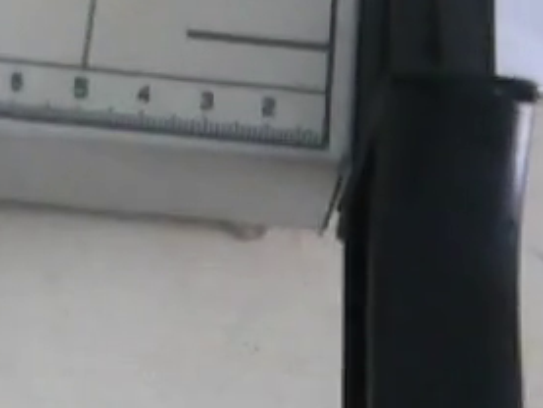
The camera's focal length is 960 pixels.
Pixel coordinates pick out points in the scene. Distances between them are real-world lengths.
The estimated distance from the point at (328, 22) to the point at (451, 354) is 3 inches.
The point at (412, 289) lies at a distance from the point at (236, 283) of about 3 inches.
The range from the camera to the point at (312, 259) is 8 inches.
